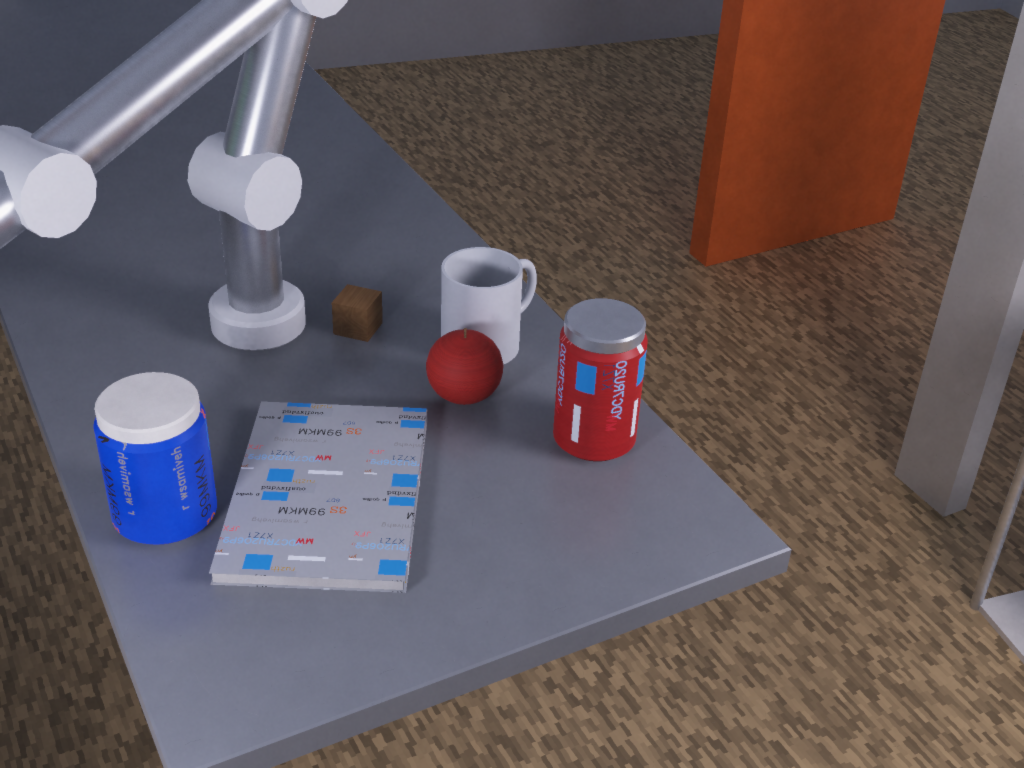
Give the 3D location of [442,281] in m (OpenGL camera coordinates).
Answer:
(-0.070, 0.103, -1.288)

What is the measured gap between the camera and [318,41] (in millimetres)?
4001

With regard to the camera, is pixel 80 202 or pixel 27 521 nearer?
pixel 80 202

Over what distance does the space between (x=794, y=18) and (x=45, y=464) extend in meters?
1.839

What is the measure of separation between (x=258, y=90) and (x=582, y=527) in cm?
51.1

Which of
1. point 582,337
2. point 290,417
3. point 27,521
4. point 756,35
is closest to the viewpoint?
point 582,337

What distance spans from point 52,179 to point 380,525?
1.314 ft

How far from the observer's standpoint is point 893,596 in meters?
2.234

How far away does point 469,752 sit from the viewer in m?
1.932

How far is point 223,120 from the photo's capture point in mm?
1777

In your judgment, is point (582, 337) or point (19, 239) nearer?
point (582, 337)

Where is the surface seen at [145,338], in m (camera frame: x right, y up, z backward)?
(-0.383, 0.048, -1.336)

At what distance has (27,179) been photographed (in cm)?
105.3

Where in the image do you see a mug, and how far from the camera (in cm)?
[486,303], 126.8 cm

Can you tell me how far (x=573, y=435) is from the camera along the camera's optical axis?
3.878 feet

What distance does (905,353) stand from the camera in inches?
112.47

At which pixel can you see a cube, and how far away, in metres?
[357, 312], 1.328 metres

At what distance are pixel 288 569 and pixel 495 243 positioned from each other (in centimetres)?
220.5

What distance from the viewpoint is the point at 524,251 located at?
316.4 cm
